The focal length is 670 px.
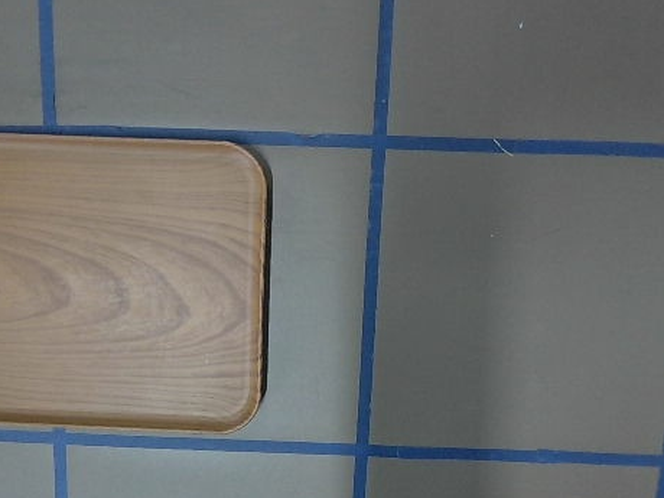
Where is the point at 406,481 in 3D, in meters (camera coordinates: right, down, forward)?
(0.060, 0.186, 0.530)

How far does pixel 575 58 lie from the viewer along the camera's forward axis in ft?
1.63

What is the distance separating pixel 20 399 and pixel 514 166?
419 millimetres

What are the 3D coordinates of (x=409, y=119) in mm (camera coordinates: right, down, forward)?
(56, -94, 498)

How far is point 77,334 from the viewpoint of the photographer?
0.51 metres

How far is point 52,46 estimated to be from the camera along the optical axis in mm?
483

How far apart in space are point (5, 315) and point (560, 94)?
447 millimetres

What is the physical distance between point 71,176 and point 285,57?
0.592ft

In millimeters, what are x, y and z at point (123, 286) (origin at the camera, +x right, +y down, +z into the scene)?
(-159, 29, 503)

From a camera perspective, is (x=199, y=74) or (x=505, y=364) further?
(x=505, y=364)

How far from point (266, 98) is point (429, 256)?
168mm

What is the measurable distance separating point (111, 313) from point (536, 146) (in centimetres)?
34.1

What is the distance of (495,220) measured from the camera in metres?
0.51

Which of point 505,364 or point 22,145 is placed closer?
point 22,145

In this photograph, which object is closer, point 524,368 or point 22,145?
point 22,145

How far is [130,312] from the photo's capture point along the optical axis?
50.6 cm

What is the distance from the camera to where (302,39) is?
48.9cm

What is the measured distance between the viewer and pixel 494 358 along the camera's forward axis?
52.0 cm

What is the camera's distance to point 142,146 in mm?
492

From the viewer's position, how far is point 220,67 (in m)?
0.49

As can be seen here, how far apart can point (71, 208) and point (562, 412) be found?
0.41 m
